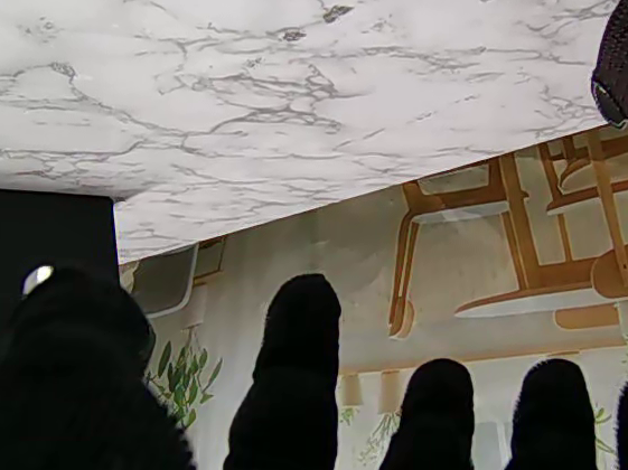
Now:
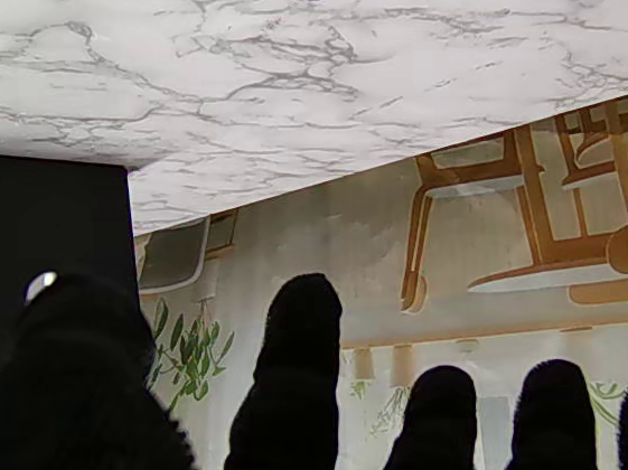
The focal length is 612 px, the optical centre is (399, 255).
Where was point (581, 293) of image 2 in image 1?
[567, 318]
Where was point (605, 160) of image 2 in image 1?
[588, 186]
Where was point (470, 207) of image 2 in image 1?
[456, 233]
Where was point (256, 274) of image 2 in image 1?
[244, 302]
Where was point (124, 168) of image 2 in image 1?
[110, 199]
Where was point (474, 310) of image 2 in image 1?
[461, 335]
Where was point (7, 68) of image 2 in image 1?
out of view
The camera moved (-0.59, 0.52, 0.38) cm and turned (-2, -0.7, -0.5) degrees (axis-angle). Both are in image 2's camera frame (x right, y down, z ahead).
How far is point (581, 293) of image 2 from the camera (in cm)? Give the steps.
Match in image 1: (567, 318)
Lens distortion: small
Corrected for the turn = (567, 318) rotated by (2, 0.7, 0.5) degrees = (574, 298)
Parallax in x = 574 - 581 = -7 px, too small to triangulate
Estimated depth ≈ 64.7 cm
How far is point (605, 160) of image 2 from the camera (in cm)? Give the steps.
Match in image 1: (588, 186)
Lens distortion: small
Corrected for the turn = (588, 186) rotated by (2, 0.7, 0.5) degrees = (598, 166)
Parallax in x = 598 - 605 = -7 px, too small to triangulate
Estimated depth ≈ 65.0 cm
